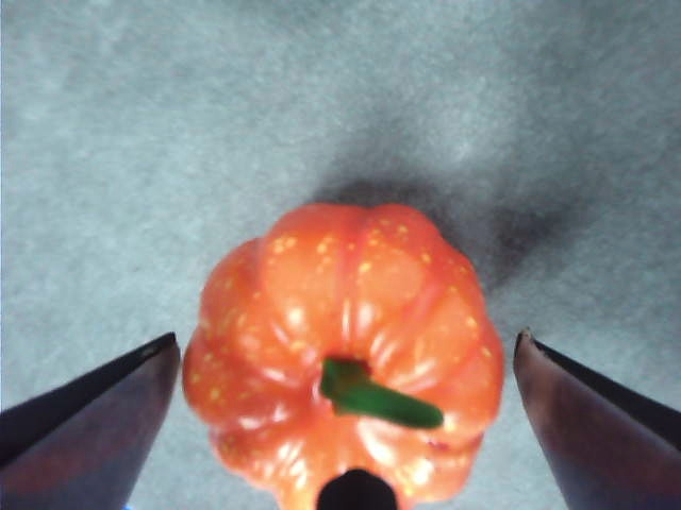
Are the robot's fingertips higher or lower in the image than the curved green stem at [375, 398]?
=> higher
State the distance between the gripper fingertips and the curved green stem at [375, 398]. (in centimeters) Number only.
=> 4.9
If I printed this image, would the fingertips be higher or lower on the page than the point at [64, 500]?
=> higher
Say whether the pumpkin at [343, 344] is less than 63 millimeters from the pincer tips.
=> yep
